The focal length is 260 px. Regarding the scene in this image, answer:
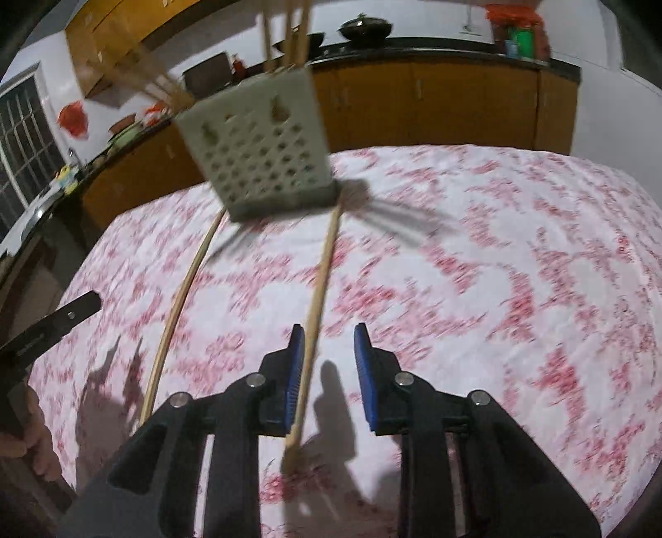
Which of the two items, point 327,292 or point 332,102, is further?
point 332,102

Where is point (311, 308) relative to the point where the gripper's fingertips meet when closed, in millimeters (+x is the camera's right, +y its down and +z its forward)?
(-14, -10, 46)

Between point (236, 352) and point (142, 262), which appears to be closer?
point (236, 352)

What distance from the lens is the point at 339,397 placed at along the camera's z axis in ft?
0.429

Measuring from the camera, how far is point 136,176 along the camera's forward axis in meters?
1.360

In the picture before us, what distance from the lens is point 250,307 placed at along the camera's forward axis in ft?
0.613

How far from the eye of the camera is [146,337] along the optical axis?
0.613ft

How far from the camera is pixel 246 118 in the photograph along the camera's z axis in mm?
181

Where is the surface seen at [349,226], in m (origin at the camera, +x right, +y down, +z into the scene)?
(0.018, -0.039, 0.226)

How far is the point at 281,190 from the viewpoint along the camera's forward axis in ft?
0.798

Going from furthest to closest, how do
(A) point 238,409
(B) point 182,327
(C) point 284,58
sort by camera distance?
(B) point 182,327
(C) point 284,58
(A) point 238,409

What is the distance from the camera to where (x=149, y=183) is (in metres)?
1.490

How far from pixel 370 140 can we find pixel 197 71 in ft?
4.762

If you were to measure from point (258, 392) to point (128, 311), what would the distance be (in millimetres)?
254

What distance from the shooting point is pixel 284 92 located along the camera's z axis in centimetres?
16.5

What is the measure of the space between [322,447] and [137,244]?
0.379m

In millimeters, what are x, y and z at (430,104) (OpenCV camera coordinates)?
(522, -852, 1036)

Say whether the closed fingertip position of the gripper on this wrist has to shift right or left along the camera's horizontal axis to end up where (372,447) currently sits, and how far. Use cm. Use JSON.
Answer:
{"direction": "right", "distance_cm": 2.1}

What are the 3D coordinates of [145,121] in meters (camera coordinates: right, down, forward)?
(-1.547, -1.254, 1.442)

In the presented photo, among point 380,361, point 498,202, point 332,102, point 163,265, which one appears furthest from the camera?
point 332,102

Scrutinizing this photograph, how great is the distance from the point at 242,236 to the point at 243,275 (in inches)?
2.32

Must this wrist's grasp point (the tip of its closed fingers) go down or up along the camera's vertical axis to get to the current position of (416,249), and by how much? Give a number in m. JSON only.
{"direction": "up", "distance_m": 0.052}

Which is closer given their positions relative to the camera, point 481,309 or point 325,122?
point 481,309

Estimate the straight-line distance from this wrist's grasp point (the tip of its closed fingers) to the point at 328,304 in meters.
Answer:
0.047

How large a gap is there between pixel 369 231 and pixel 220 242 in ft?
0.514

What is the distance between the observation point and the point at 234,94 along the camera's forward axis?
0.161 meters

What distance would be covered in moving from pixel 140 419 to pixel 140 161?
1953mm
